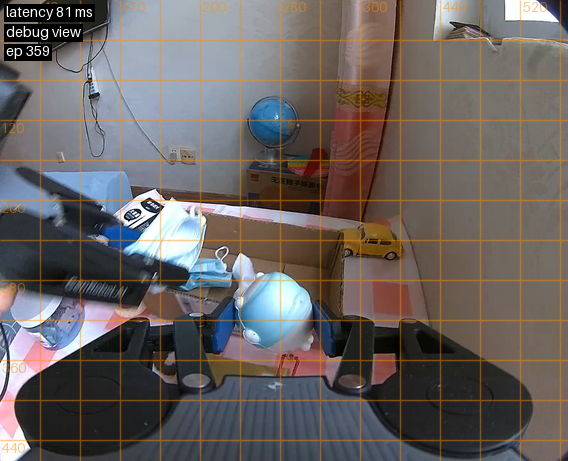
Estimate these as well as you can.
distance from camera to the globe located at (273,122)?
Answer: 36.5 inches
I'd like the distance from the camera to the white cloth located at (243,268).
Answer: 12.2 inches
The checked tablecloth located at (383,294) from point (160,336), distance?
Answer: 12.3 inches
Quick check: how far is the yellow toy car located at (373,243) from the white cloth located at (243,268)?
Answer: 7.8 inches
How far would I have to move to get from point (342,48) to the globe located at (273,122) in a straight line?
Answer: 16.1 inches
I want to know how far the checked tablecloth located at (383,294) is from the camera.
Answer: 13.2 inches
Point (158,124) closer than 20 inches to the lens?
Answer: nope
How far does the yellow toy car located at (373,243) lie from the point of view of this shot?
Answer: 14.9 inches
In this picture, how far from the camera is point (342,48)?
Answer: 22.9 inches
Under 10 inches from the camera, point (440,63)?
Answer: nope
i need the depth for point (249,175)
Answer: 41.2 inches
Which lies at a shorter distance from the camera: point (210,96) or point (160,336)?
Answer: point (160,336)
